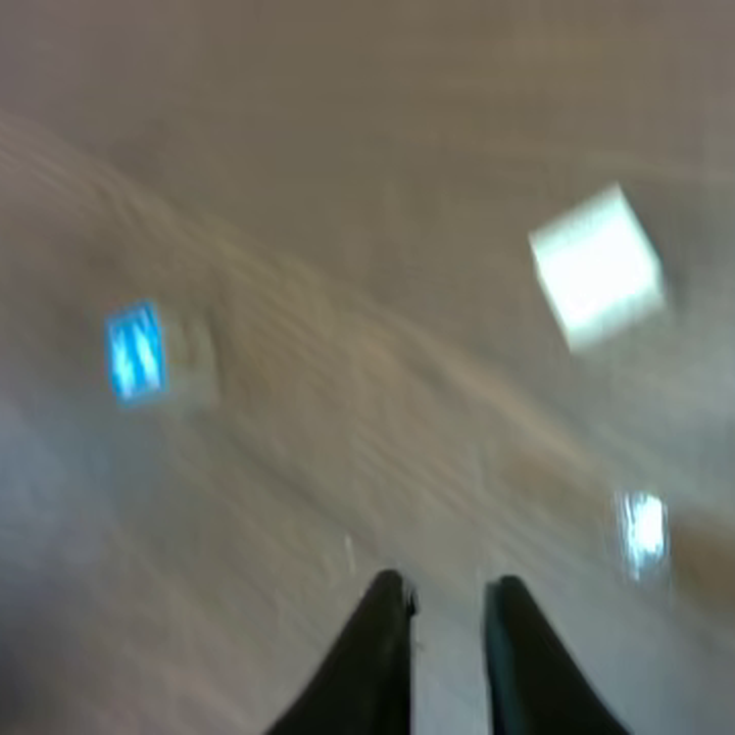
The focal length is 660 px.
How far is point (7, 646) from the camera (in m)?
0.325
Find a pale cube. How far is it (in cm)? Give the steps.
Pixel: (597, 266)
Edge pixels: (546, 295), (649, 239)
Size in pixels = sqrt((649 - 546)^2 + (295 - 239)^2) = 117 px
Actual size ≈ 3.3 cm
Distance = focal length * actual size / size in pixels = 660 * 3.3 / 117 = 18.6 cm
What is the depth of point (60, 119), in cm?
37.9
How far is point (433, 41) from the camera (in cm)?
27.1
